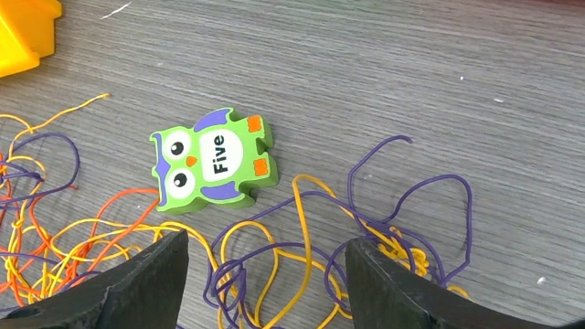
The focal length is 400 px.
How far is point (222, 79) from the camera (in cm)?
24.7
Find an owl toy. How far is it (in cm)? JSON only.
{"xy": [215, 164], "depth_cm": 21.7}
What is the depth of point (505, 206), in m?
0.191
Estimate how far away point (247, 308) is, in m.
0.216
